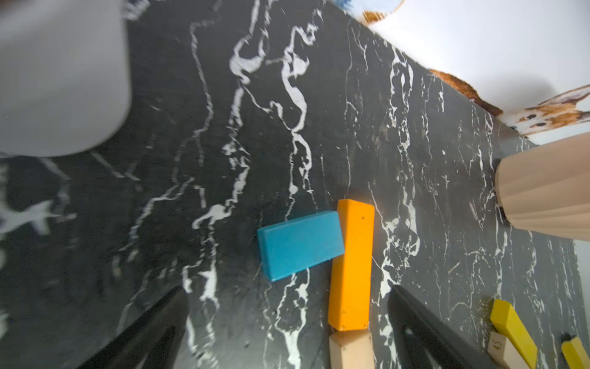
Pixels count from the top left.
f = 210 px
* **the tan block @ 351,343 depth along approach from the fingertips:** 1.9 cm
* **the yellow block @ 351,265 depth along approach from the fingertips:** 4.8 cm
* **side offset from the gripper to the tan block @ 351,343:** right: 4.4 cm
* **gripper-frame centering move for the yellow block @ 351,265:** right: 4.7 cm and down: 3.6 cm
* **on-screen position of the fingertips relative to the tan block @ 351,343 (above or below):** above
